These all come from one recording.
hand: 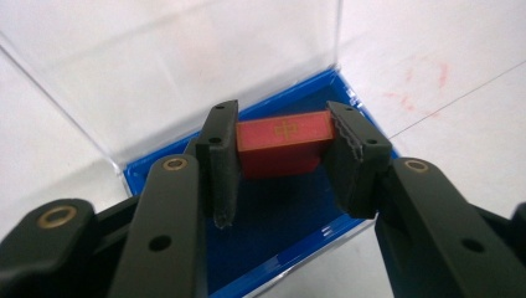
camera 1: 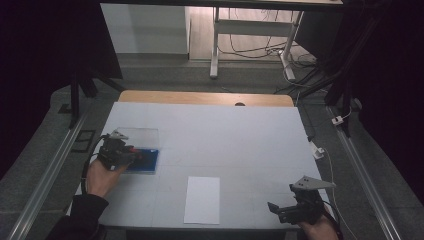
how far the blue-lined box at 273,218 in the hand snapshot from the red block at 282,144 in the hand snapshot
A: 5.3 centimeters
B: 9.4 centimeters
A
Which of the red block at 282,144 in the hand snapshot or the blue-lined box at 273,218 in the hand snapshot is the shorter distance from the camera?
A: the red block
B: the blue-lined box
A
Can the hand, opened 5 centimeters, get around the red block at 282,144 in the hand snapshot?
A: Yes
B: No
A
